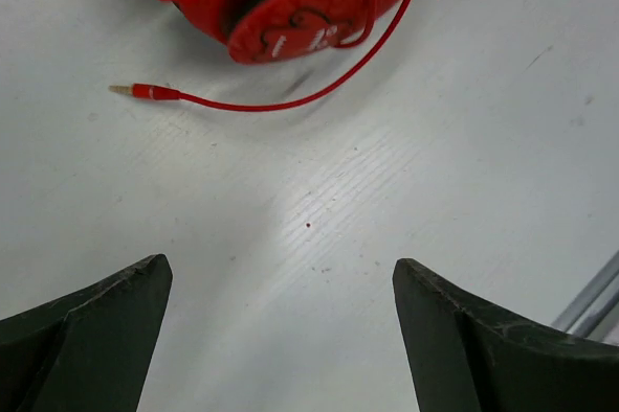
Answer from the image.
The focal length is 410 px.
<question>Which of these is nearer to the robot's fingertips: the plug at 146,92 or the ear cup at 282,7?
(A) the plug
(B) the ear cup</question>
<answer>B</answer>
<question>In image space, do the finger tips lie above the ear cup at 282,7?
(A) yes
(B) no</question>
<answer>B</answer>
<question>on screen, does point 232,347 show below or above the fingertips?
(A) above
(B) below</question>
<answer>B</answer>
